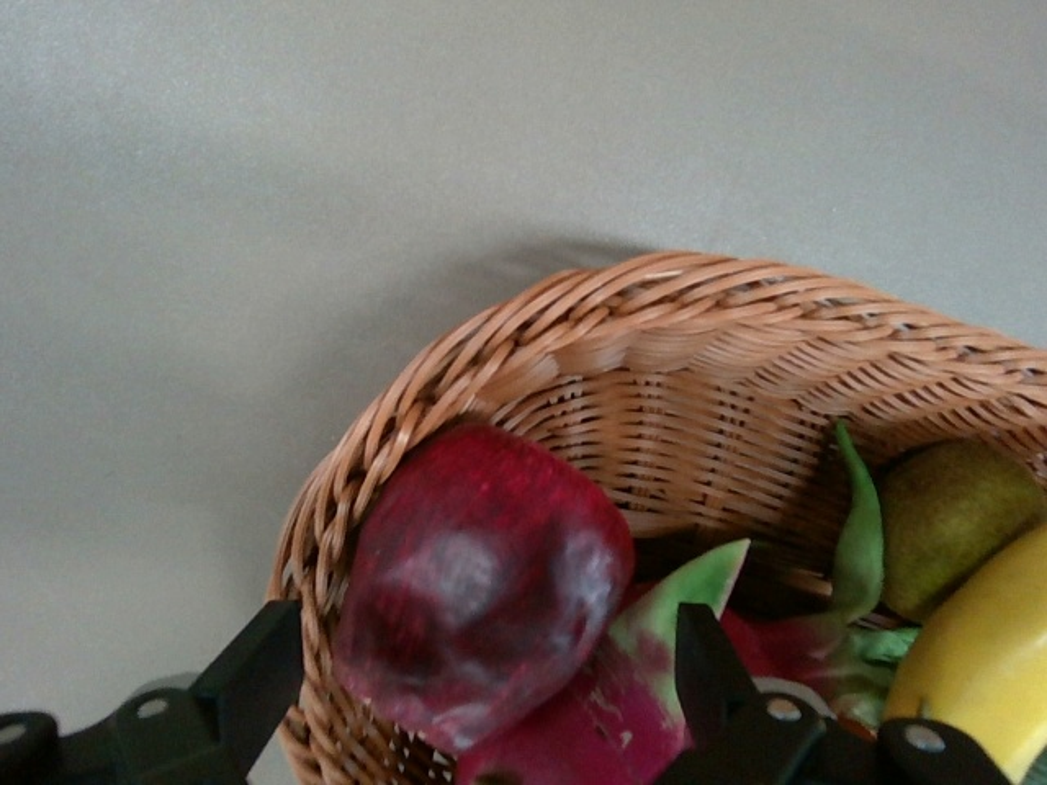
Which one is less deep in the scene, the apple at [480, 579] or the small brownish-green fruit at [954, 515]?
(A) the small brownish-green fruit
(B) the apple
B
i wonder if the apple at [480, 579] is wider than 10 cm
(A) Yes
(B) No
B
